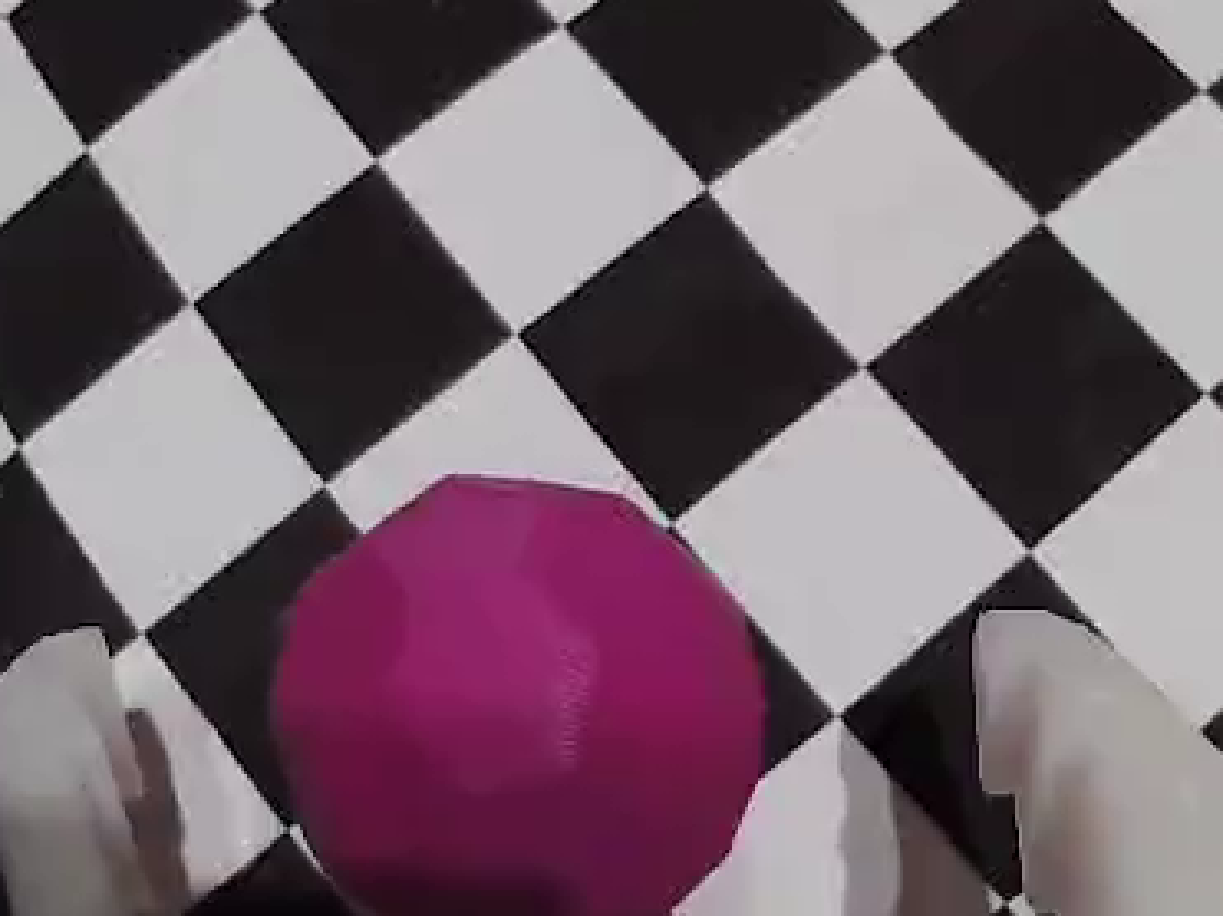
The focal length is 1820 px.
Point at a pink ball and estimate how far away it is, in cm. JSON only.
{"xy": [519, 700], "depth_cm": 10.6}
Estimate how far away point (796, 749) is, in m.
0.137
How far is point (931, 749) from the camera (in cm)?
13.7
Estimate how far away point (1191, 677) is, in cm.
13.9
